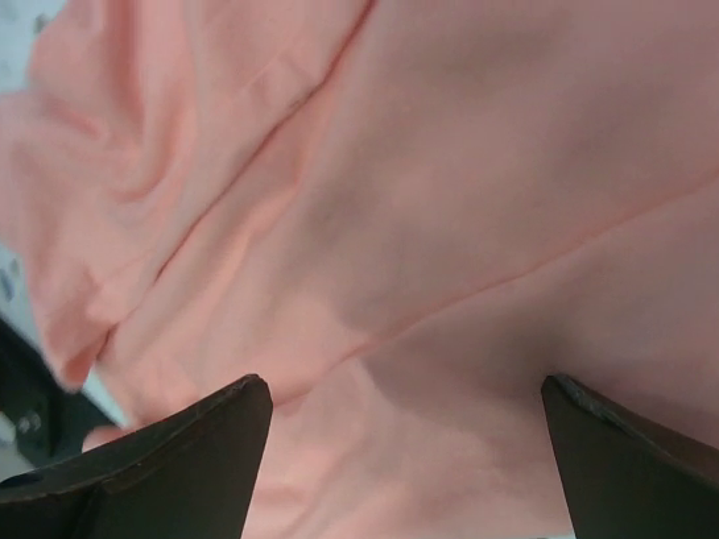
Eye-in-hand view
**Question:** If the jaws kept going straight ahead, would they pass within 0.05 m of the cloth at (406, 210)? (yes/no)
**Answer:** yes

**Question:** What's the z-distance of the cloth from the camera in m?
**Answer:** 0.153 m

